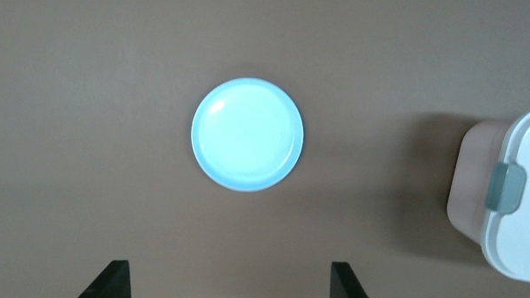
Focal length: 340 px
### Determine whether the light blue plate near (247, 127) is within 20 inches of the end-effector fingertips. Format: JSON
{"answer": true}

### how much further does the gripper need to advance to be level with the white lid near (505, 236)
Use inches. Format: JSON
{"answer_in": 10.8}

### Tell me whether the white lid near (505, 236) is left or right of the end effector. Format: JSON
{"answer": "right"}

